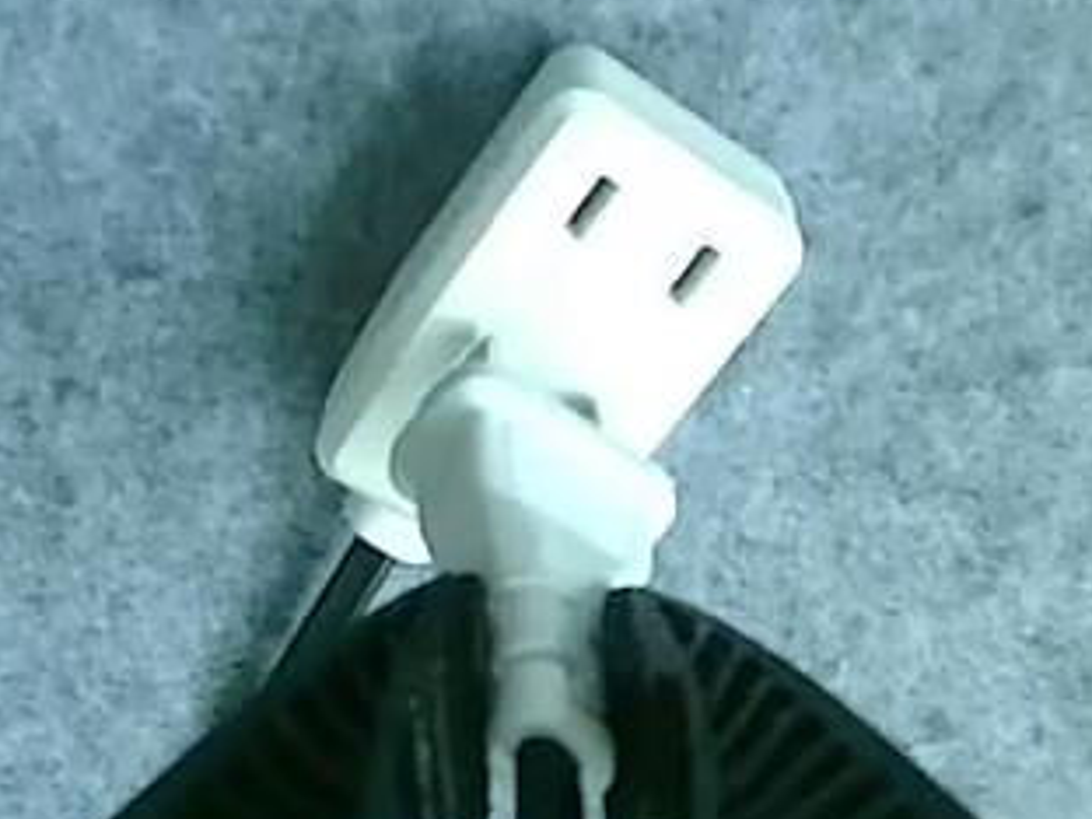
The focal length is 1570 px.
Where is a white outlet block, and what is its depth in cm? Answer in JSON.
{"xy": [596, 253], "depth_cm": 14.6}
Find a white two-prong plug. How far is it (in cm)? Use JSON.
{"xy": [526, 488], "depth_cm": 13.1}
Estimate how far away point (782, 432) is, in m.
0.17
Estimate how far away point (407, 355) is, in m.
0.15
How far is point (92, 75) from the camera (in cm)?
15.5
